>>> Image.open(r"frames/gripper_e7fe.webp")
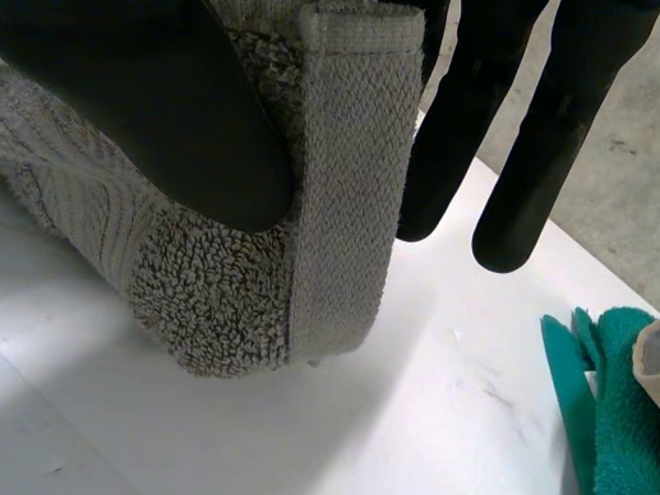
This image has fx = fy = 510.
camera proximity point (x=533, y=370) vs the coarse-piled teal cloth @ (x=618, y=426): The coarse-piled teal cloth @ (x=618, y=426)
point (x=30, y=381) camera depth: 13.2 cm
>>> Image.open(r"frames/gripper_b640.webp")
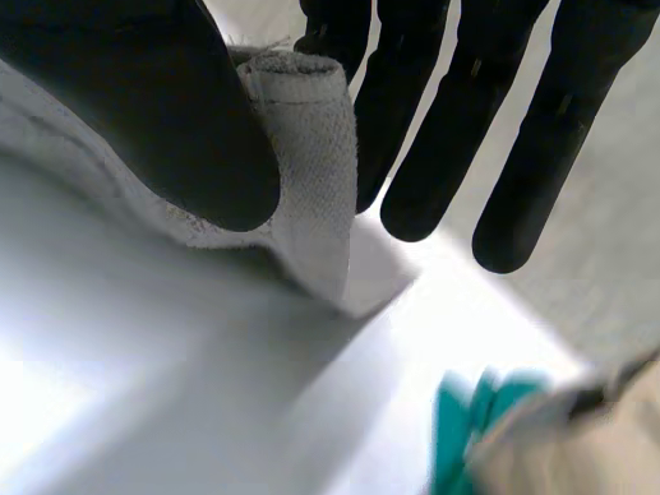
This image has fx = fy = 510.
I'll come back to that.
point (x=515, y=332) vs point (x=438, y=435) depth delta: 22.2 cm
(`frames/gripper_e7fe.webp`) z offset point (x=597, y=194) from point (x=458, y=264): 21.3 cm
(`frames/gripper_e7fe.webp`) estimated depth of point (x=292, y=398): 17.9 cm
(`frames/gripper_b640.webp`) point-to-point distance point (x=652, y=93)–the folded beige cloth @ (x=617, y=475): 45.7 cm
